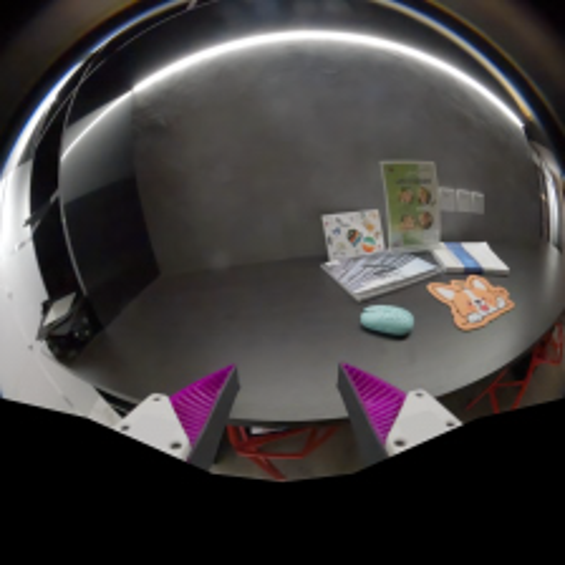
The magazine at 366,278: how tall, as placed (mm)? 24
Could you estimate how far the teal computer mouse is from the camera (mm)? 369
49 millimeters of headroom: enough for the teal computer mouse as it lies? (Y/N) Y
